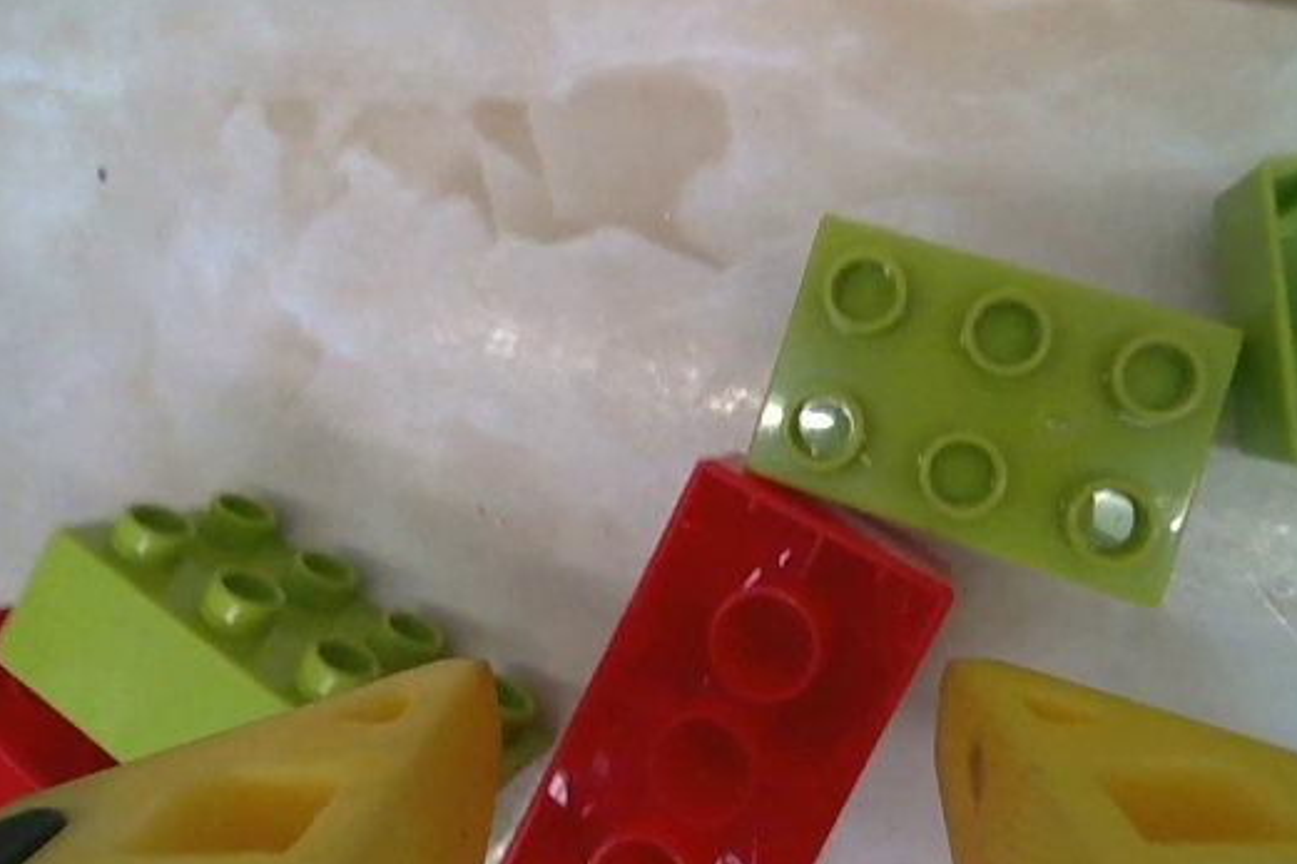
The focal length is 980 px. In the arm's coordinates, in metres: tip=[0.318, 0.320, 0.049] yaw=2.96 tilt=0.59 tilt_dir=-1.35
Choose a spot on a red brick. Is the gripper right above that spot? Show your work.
Red brick: at (750, 641)
Where the gripper would land: (756, 666)
Error right in the image ≈ -0.001 m
Error up in the image ≈ 0.003 m
Image right, in the arm's axes = (cos(yaw), sin(yaw)) = (cos(2.96), sin(2.96)) = (-0.984, 0.181)
Image up, in the arm's axes = (-sin(yaw), cos(yaw)) = (-0.181, -0.984)
Move = error right · image right + error up · image up = -0.001 · (-0.984, 0.181) + 0.003 · (-0.181, -0.984) = (0.000, -0.003) m
Goal = tip + move = (0.318, 0.320) + (0.000, -0.003) = (0.318, 0.317) m
Length of the move = √(0.000² + (-0.003)²) = 0.003 m
Lined up (within 0.02 m)? 0.003 < 0.02, so yes
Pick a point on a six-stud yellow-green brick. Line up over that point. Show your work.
Six-stud yellow-green brick: at (992, 404)
Where the gripper would land: (756, 666)
Error right in the image ≈ 0.026 m
Error up in the image ≈ 0.029 m
Image right, in the arm's axes = (cos(yaw), sin(yaw)) = (cos(2.96), sin(2.96)) = (-0.984, 0.181)
Image up, in the arm's axes = (-sin(yaw), cos(yaw)) = (-0.181, -0.984)
Move = error right · image right + error up · image up = 0.026 · (-0.984, 0.181) + 0.029 · (-0.181, -0.984) = (-0.031, -0.024) m
Goal = tip + move = (0.318, 0.320) + (-0.031, -0.024) = (0.287, 0.296) m
Length of the move = √((-0.031)² + (-0.024)²) = 0.039 m
Already lined up (within 0.02 m)? 0.039 ≥ 0.02, so no
